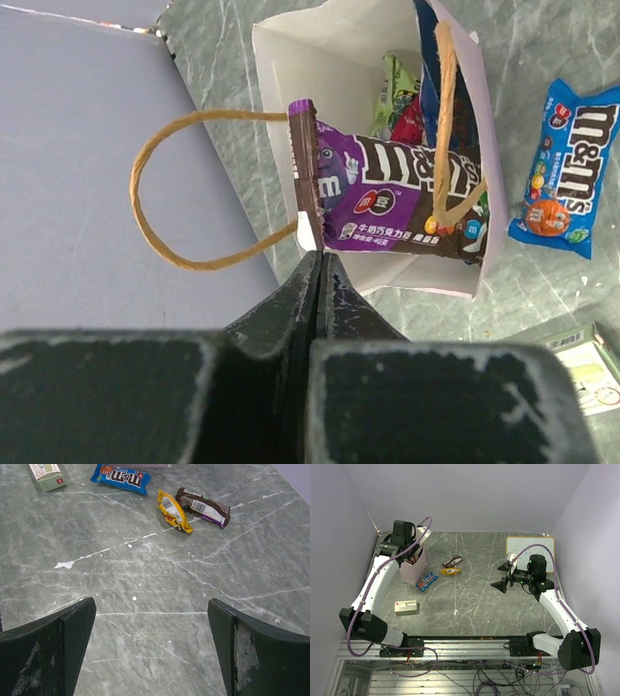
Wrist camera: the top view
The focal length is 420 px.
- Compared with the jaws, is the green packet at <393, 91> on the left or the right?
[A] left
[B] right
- [B] right
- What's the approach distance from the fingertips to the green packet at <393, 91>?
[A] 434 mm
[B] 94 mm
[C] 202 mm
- [C] 202 mm
